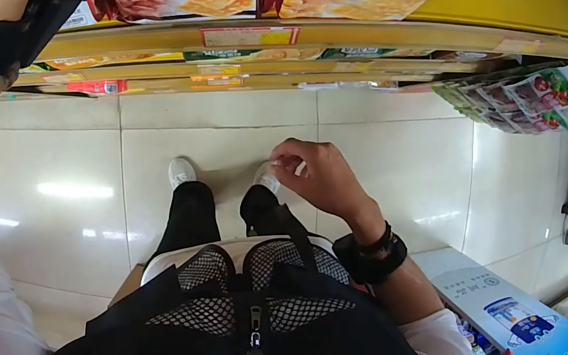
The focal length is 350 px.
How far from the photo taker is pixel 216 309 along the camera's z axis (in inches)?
11.69

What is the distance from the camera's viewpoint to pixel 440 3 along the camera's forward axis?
31.7 cm

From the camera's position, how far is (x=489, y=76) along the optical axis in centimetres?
65.8

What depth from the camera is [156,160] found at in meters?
1.291

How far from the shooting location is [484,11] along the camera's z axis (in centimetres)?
32.6

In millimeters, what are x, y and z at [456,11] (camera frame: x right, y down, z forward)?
(202, -167, 322)

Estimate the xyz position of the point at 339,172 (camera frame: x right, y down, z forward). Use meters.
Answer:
(0.062, -0.004, 0.385)

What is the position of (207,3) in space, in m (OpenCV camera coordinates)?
(-0.059, -0.140, 0.250)

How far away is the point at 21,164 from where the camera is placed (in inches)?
49.57

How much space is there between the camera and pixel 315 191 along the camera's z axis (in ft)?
1.248

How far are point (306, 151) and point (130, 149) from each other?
1087mm

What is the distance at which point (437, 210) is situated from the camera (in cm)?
152.3

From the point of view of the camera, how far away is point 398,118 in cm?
137.9
